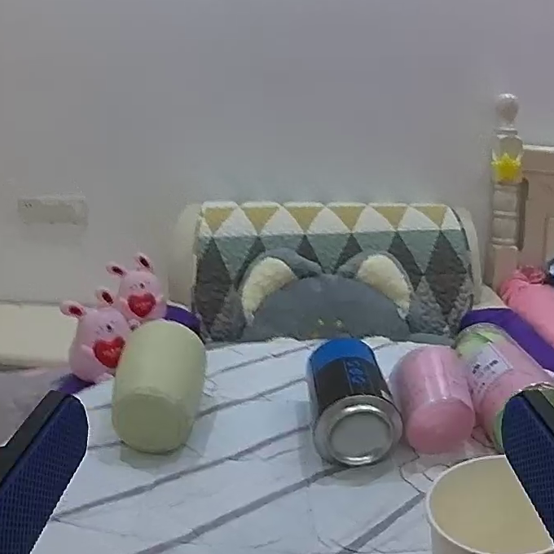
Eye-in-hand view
Pushing the pink cup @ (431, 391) leftward: does that bring it nearer the image centre?
a) yes
b) no
Answer: a
Suppose the pink cup moved straight down the image without any sideways drift. Would it end up in the right half of the frame?
a) yes
b) no
Answer: a
